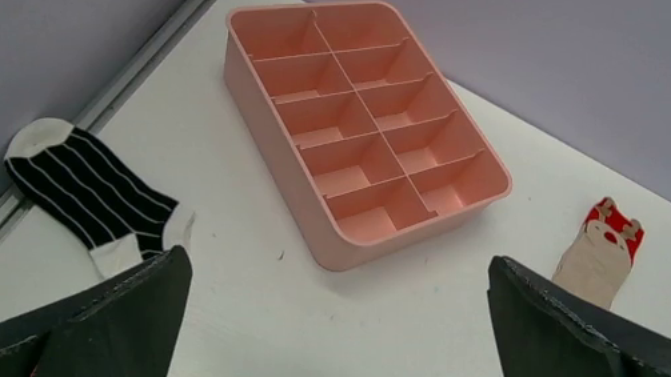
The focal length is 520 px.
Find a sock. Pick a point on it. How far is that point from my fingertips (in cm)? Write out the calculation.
Where the fingertips would meet: at (337, 265), depth ≈ 14.9 cm
Sock: at (59, 165), depth ≈ 48.2 cm
Forward = object depth − fingertip depth = 48.2 − 14.9 = 33.3 cm
Right of the fingertips ≈ -27.2 cm
Down from the fingertips ≈ -5.2 cm
Total distance = √(forward² + right² + down²) = √(33.3² + (-27.2)² + (-5.2)²) = 43.3 cm
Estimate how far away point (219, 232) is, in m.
0.52
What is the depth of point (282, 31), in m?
0.61
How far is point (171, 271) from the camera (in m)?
0.13
